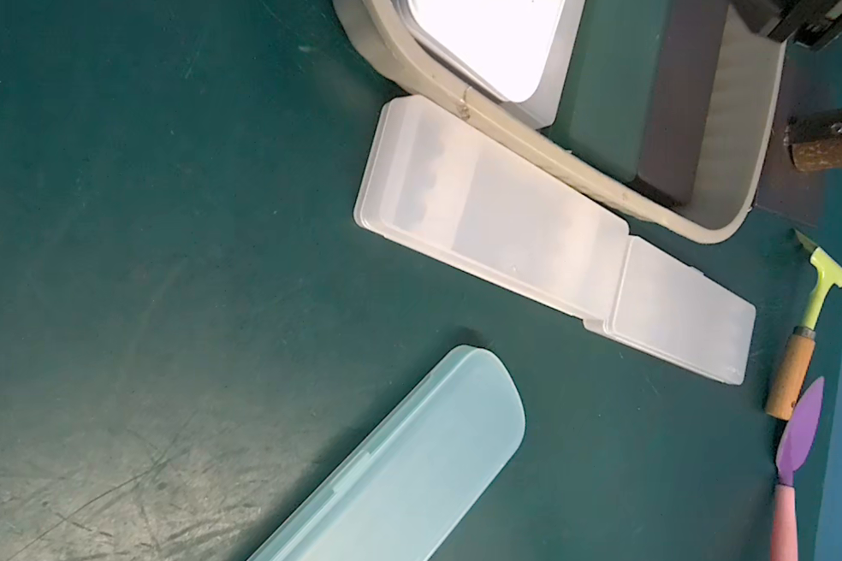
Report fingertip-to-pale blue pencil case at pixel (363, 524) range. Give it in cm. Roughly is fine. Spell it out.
Twenty-two centimetres
